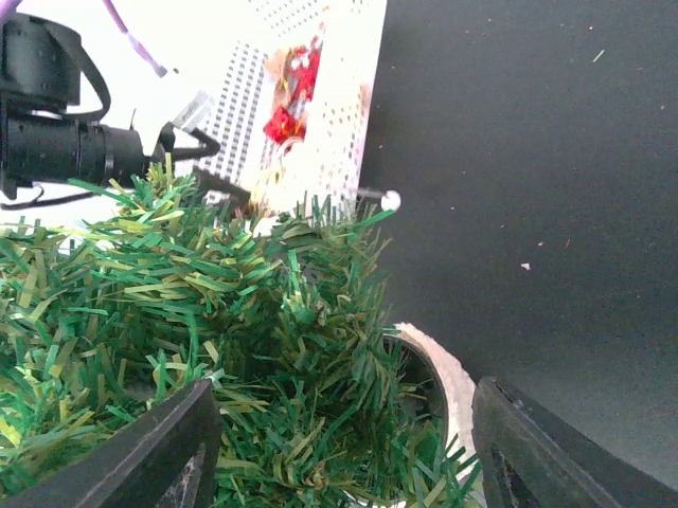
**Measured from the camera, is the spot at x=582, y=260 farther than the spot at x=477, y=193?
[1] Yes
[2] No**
2

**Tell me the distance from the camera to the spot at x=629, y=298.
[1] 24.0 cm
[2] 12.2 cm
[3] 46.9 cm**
1

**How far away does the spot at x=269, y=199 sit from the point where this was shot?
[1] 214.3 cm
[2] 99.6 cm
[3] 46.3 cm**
3

